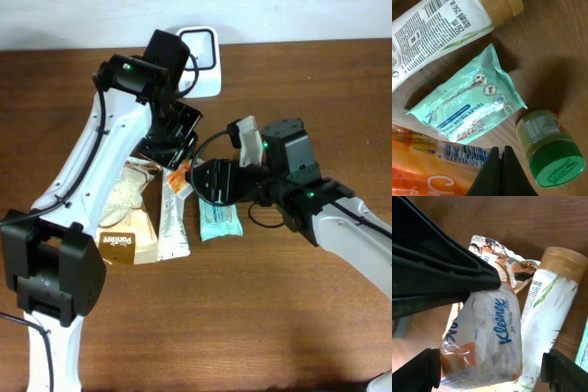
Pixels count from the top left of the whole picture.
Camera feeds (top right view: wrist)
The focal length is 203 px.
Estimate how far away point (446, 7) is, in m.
0.142
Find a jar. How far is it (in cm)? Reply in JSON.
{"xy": [550, 151], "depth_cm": 23.5}
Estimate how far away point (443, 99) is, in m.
0.210
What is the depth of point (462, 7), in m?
0.140
